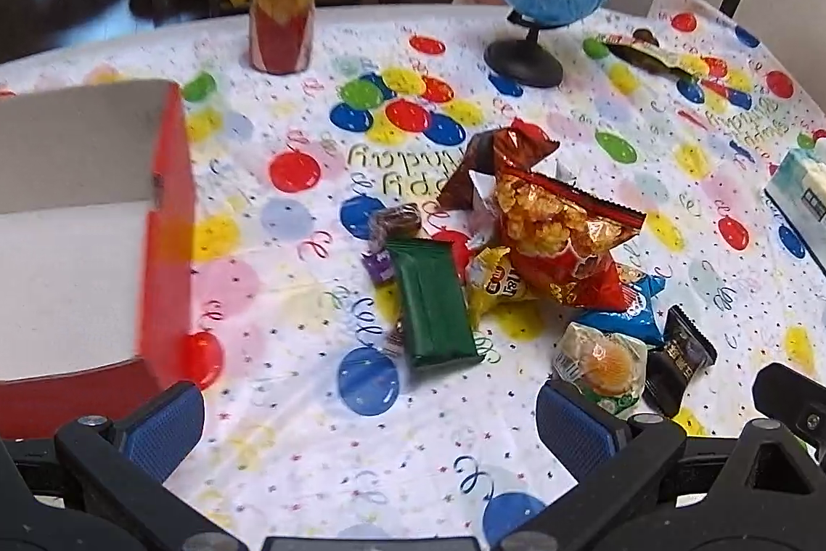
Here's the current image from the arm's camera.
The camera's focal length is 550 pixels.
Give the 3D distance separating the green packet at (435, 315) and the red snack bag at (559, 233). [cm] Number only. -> 9.2
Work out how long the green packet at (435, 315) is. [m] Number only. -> 0.084
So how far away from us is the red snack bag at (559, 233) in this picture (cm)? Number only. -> 31.0
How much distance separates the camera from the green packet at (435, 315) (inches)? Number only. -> 13.2
